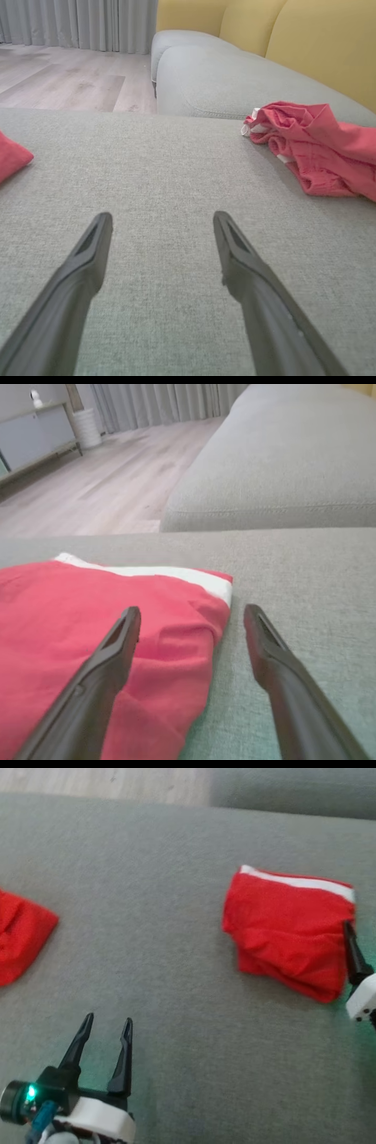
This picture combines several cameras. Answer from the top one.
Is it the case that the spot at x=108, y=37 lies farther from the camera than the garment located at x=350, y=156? yep
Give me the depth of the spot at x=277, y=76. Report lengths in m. 0.839 metres or so.
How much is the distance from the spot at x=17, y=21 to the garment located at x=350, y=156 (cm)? ~404.8 centimetres
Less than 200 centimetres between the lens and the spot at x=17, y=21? nope
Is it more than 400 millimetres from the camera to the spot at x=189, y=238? nope
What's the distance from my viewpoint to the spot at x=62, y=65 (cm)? The camera is 230.3 centimetres from the spot at x=62, y=65.
